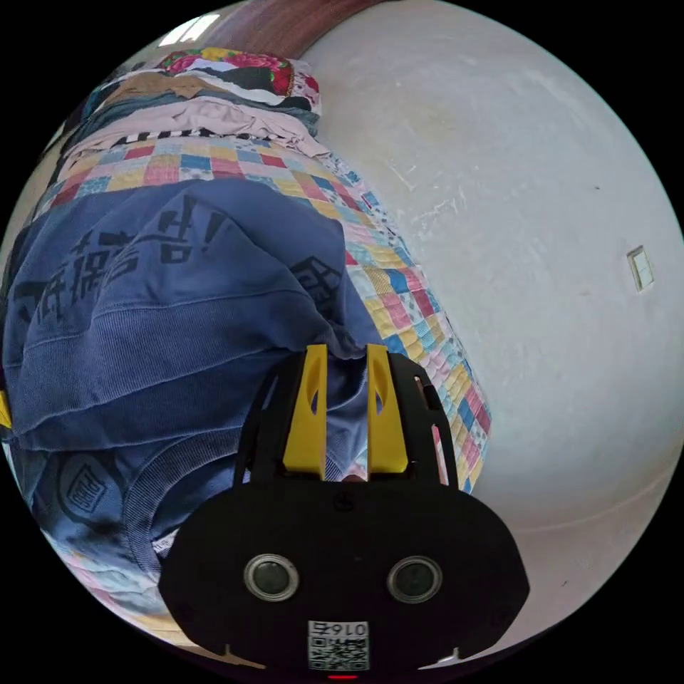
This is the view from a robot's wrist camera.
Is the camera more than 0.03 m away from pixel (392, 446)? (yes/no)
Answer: Yes
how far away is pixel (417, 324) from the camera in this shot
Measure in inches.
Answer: 17.4 in
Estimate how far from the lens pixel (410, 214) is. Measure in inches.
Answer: 21.7 in
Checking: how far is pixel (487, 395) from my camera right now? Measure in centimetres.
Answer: 55.3 cm
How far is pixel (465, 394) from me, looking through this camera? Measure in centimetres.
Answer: 46.6 cm
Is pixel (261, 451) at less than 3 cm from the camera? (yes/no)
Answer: No
